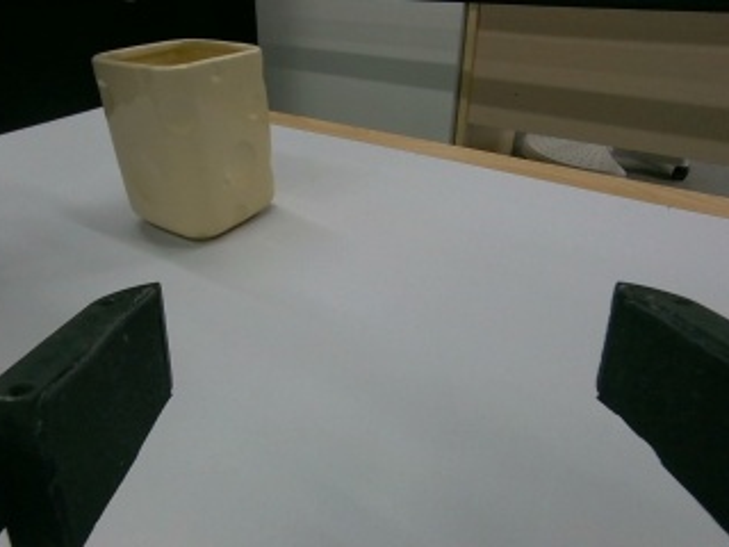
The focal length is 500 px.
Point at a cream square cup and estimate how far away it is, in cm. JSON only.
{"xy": [183, 85], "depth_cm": 26.5}
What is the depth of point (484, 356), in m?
0.23
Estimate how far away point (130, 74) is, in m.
0.27
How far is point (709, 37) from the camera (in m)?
1.08
